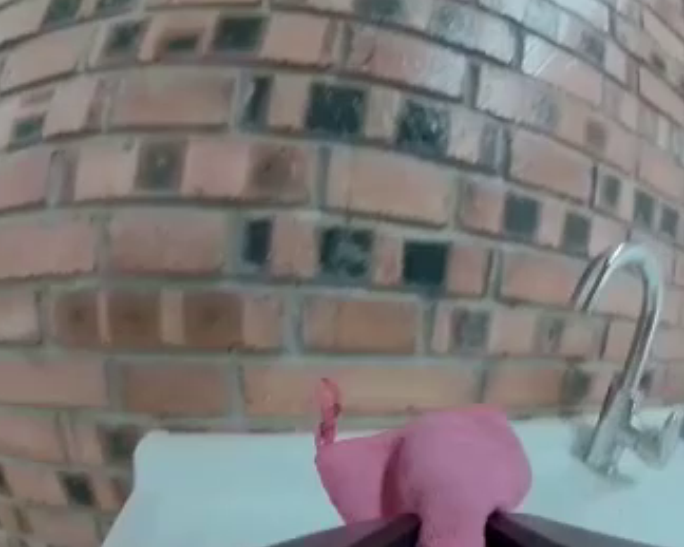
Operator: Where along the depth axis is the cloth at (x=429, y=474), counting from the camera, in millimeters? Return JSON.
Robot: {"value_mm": 87}
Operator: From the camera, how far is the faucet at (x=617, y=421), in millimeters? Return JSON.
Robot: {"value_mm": 239}
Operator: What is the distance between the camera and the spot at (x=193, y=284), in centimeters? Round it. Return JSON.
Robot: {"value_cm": 28}
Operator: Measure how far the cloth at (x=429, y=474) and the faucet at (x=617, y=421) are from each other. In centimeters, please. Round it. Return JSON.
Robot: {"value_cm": 33}
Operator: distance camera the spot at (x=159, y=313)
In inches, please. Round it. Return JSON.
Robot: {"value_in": 11}
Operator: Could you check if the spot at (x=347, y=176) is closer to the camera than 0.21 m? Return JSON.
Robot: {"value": false}
